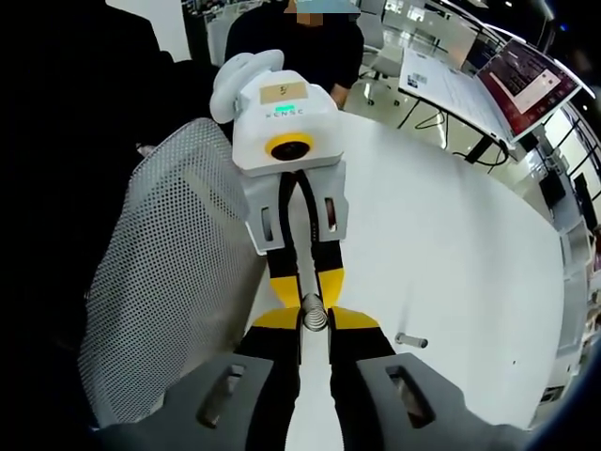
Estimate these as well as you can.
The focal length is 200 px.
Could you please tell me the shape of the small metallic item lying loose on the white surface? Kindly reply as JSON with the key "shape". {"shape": "cylindrical"}
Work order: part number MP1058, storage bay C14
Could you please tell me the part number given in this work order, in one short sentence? The part number is MP1058.
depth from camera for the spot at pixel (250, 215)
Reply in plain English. Roughly 146 mm from the viewpoint.
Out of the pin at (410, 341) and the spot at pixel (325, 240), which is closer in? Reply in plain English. The nearer one is the spot at pixel (325, 240).
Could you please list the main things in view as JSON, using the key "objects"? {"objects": ["white table", "gripper with yellow tips", "second gripper device with yellow tips", "small metallic cylinders", "grey mesh surface", "person in dark clothing", "screen", "office chair"]}
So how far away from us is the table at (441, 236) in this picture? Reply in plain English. Depth: 281 mm.
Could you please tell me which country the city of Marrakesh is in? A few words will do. It is in Morocco.
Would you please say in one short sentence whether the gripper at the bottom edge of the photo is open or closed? The gripper is nearly closed, with its tips around a small metallic object.
